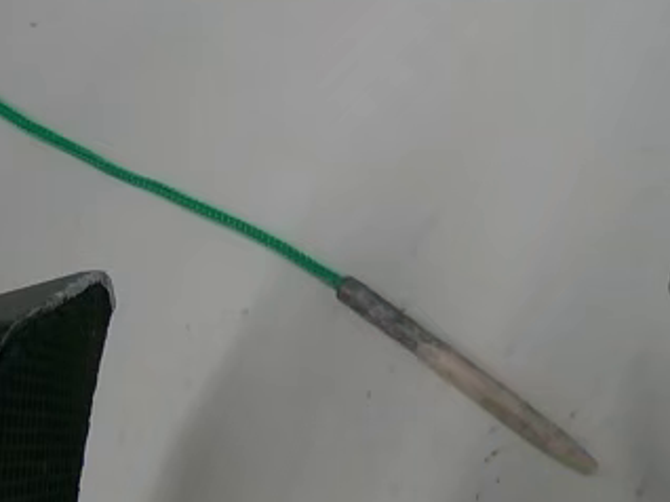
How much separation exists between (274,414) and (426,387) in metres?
0.03

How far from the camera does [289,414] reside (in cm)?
14.6

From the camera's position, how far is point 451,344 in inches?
5.94

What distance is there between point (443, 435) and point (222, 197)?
0.06m

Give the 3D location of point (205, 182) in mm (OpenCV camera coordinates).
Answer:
(-26, -14, 166)

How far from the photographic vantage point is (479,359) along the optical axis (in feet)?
0.49

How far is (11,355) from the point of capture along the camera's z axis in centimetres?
7.0

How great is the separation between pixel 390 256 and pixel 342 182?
0.062 feet

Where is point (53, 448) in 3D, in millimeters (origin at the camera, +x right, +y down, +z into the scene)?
(-28, 19, 81)

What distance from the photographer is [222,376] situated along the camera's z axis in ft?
0.49

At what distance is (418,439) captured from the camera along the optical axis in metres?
0.14

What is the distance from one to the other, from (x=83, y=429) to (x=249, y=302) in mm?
65

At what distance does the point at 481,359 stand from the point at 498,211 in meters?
0.03

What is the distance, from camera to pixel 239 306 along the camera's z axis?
0.509 ft

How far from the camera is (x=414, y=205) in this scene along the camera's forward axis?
0.538 feet

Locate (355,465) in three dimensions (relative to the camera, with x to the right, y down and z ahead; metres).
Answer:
(0.003, 0.036, 0.142)

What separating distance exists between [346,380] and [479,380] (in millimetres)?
23

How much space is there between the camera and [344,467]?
5.58 inches
